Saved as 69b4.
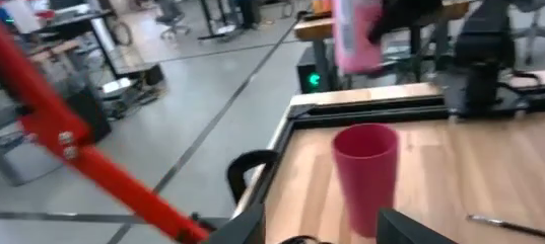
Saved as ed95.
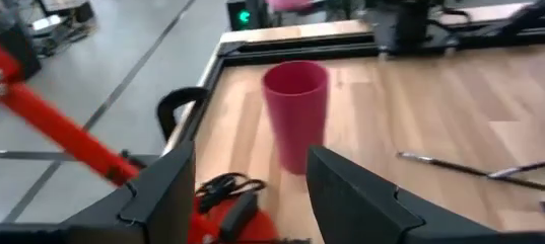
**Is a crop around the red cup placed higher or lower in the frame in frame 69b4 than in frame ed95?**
lower

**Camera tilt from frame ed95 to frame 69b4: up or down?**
up

